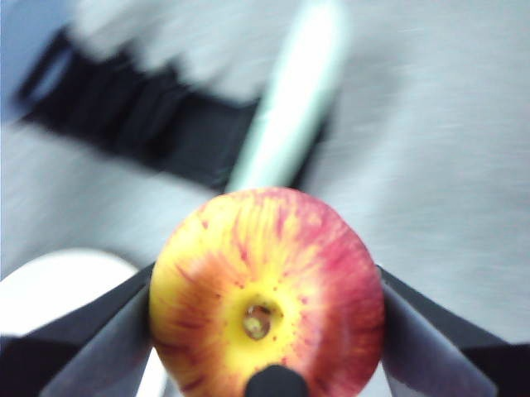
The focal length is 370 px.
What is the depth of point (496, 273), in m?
0.338
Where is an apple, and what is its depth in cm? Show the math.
Pixel: (263, 280)
Opposite edges: (150, 292), (382, 292)
Size in the image = 382 − 150 = 232 px
True size ≈ 6.2 cm
Depth = focal length × true size / size in the image = 370 × 6.2 / 232 = 9.9 cm
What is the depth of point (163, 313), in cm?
9.6
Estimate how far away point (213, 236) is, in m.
0.093
